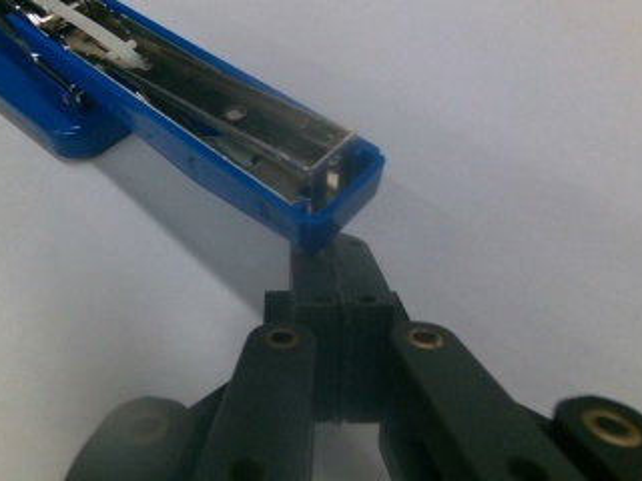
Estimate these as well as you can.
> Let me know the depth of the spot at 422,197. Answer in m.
0.136 metres, roughly.
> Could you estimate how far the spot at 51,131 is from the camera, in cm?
Approximately 12.4 centimetres.
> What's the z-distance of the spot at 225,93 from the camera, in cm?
Depth: 10.1 centimetres.
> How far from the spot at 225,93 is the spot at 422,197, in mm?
Roughly 67 millimetres in a straight line.
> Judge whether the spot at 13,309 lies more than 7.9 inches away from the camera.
no
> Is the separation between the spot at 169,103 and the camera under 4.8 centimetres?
no
